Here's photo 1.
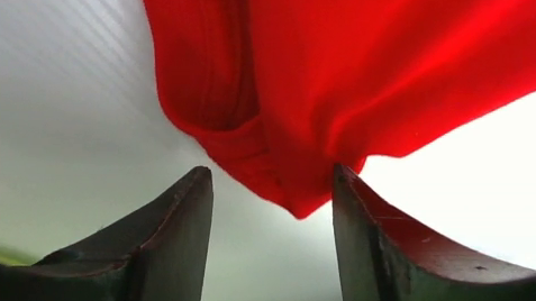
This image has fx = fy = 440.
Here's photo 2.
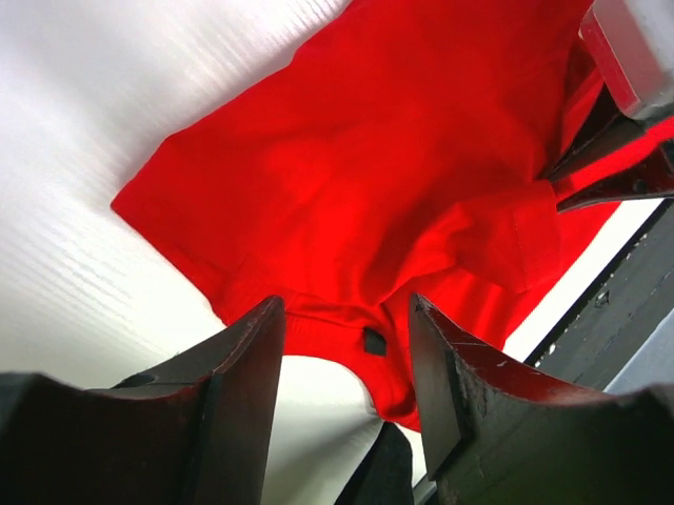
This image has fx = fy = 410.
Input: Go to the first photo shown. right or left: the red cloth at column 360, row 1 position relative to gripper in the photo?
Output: right
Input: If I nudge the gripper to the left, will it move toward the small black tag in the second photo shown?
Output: No.
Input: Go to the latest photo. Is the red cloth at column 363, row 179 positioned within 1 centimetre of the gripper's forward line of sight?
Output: No.
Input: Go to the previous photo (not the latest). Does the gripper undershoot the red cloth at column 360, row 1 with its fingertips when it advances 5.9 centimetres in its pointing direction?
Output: No.
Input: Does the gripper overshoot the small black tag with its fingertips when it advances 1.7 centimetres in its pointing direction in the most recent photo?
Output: No.
